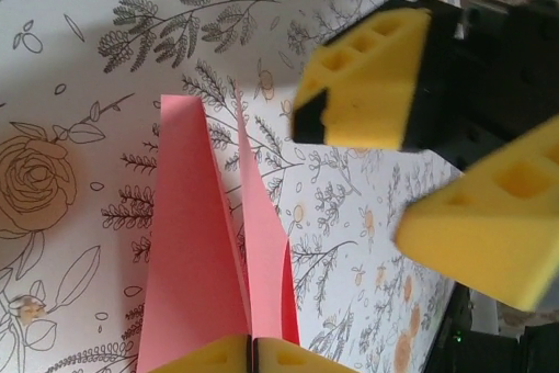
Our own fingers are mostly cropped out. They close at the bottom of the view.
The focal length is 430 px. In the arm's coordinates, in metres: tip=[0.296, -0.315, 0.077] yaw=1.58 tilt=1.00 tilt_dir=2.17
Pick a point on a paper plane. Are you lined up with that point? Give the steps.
Paper plane: pixel (187, 268)
Going straight down, the gripper lands at: (96, 320)
Gap right in the picture ≈ 0.032 m
Gap up in the picture ≈ 0.014 m
Picture right, in the arm's axes = (cos(yaw), sin(yaw)) = (cos(1.58), sin(1.58)) = (-0.009, 1.000)
Picture up, in the arm's axes = (-sin(yaw), cos(yaw)) = (-1.000, -0.009)
Move = gap right × picture right + gap up × picture up = 0.032 × (-0.009, 1.000) + 0.014 × (-1.000, -0.009) = (-0.014, 0.032) m
Target = tip + move = (0.296, -0.315) + (-0.014, 0.032) = (0.282, -0.283) m
Length of the move = √((-0.014)² + 0.032²) = 0.035 m
Lined up (within 0.02 m)? 0.035 ≥ 0.02, so no
